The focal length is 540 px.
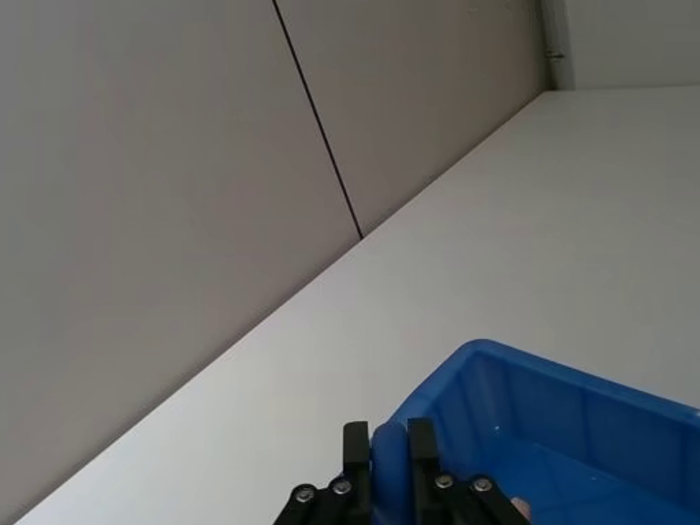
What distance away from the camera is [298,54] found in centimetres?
50.7

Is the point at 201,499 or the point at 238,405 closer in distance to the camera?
the point at 201,499

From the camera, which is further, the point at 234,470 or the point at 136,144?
the point at 136,144

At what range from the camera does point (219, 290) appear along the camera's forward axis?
1.613 ft

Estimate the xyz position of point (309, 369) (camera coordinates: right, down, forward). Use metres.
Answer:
(-0.033, 0.088, 0.442)

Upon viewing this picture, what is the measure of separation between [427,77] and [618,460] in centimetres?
48.5

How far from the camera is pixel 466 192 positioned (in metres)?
0.62

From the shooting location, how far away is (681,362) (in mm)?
343

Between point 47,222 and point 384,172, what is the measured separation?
352mm

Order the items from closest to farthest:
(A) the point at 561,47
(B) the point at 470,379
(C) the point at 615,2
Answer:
(B) the point at 470,379 → (C) the point at 615,2 → (A) the point at 561,47

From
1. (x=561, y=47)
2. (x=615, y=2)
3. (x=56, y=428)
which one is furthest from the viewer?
(x=561, y=47)

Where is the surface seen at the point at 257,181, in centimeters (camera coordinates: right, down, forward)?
(-8.5, -7.5, 50.0)

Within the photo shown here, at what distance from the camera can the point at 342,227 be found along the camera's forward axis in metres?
0.58

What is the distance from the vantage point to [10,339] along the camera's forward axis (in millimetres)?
381

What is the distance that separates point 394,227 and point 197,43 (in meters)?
0.28

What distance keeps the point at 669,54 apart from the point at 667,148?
0.612 feet

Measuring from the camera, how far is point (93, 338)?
421mm

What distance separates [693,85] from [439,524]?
2.372 ft

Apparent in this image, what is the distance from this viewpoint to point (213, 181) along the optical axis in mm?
470

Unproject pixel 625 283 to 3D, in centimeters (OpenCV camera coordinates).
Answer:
(21.7, 1.7, 41.8)

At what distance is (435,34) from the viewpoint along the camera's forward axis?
2.066ft

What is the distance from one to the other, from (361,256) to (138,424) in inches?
10.29
